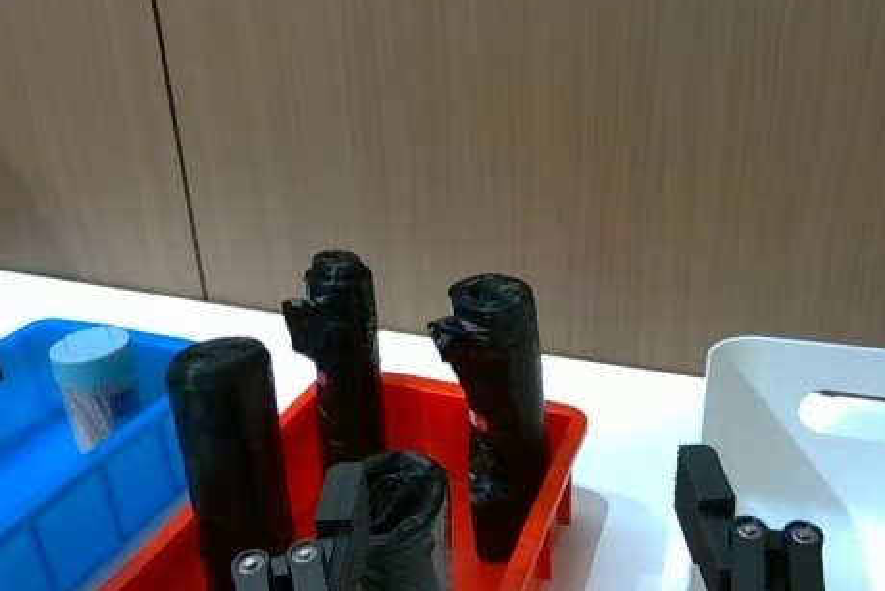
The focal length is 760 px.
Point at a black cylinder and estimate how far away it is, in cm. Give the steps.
Position in the image: (224, 401)
Endpoints: (191, 500), (285, 487)
Apparent size = √((285 - 191)² + (500 - 487)²) = 95 px
True size ≈ 4.1 cm
Depth = focal length · true size / apparent size = 760 · 4.1 / 95 = 32.8 cm
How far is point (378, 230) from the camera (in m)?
0.669
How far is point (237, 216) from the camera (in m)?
0.709
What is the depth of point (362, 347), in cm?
44.3
